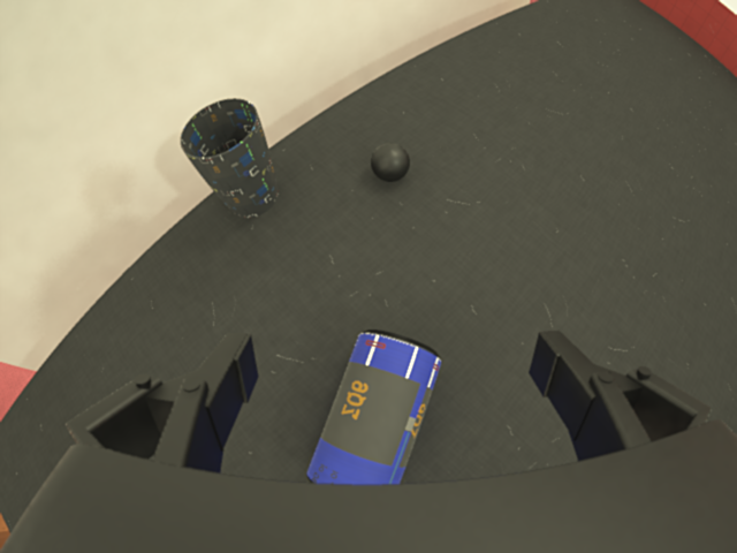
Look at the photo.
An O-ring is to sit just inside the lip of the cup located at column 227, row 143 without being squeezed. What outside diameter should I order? 2.7 inches
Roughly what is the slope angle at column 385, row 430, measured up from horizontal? 15°
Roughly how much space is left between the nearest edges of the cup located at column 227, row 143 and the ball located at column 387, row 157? 3.8 inches
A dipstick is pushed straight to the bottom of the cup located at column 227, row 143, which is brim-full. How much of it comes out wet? 4.1 inches
